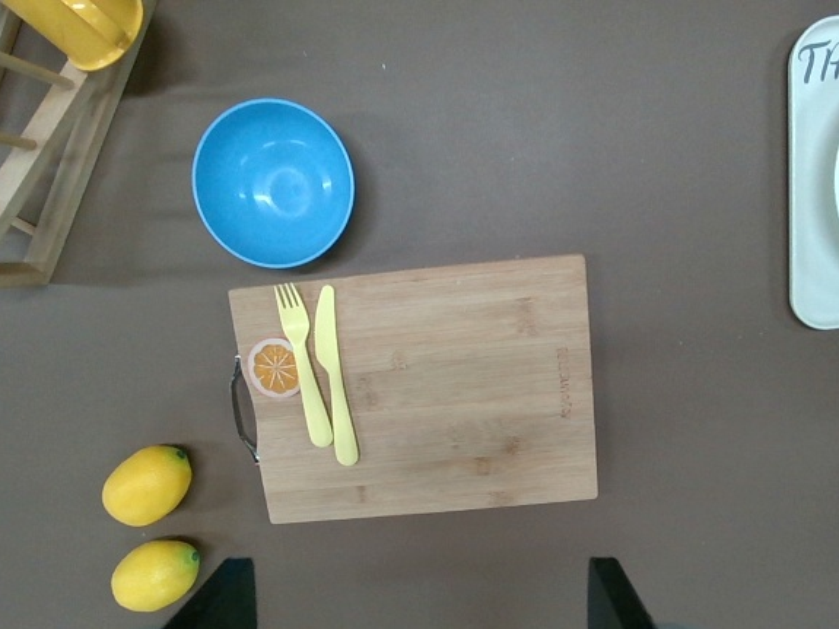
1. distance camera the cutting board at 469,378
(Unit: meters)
0.53 m
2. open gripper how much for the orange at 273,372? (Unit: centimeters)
4 cm
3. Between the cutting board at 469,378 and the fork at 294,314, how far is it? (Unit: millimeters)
173 mm
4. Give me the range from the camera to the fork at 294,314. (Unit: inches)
21 in
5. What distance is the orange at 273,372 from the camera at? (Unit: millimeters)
535 mm
